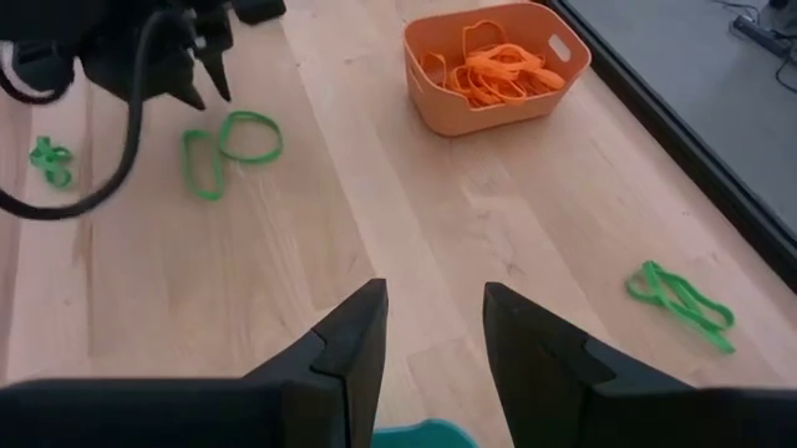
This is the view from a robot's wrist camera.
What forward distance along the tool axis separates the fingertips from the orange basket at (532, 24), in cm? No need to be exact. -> around 34 centimetres
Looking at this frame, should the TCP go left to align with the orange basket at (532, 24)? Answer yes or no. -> no
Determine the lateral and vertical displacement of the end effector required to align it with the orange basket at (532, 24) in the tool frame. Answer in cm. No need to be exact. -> 11 centimetres to the right and 10 centimetres up
